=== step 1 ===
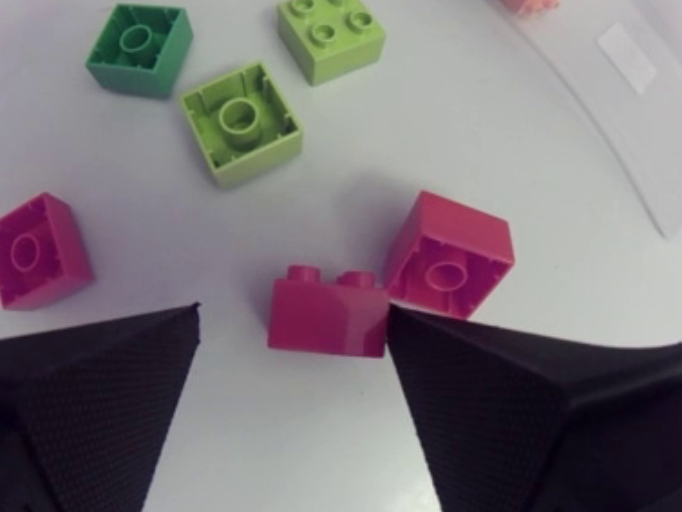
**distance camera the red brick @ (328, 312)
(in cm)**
10.9

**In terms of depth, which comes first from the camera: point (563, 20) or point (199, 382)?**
point (199, 382)

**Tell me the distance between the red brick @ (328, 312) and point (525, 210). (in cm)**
9.6

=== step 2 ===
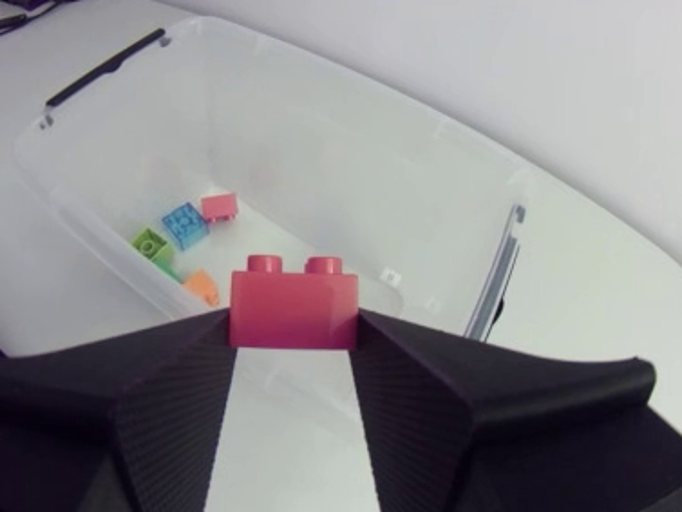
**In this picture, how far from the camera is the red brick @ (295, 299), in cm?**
9.6

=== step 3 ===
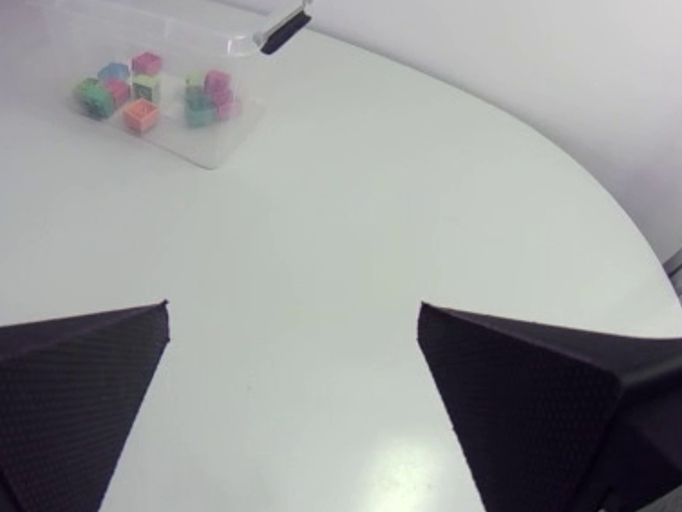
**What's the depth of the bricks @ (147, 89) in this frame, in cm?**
34.7

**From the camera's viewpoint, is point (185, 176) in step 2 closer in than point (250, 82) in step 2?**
no

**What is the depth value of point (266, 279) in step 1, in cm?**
13.9

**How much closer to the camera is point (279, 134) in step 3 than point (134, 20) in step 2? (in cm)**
7.4

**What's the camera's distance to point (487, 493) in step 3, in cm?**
7.4

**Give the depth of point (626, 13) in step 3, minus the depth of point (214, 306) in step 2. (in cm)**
14.6

